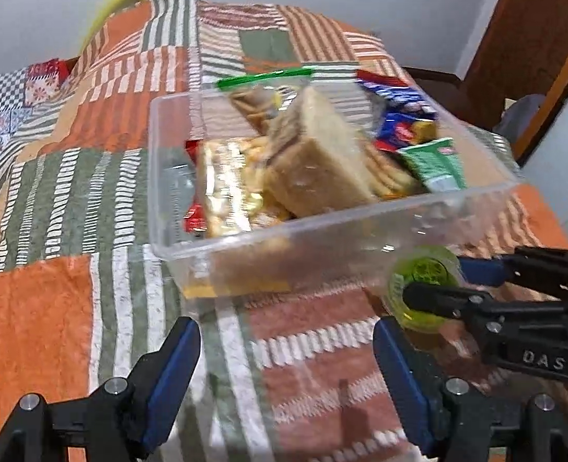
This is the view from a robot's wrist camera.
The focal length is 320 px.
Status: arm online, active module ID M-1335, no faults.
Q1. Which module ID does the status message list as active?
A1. The active module ID is M-1335.

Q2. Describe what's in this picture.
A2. A clear bin of packaged snacks sits on a striped, floral patchwork cloth, with black robot grippers in view and one at the right holding a round green item.

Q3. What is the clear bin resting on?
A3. The clear bin is on the patchwork cloth.

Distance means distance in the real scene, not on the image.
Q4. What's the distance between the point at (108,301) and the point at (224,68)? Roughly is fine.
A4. 0.41 m

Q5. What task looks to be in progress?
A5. Moving a snack into or out of a bin

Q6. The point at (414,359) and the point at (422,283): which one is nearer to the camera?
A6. the point at (414,359)

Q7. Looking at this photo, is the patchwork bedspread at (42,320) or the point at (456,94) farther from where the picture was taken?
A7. the point at (456,94)

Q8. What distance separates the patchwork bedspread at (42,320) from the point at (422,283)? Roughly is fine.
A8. 0.26 m

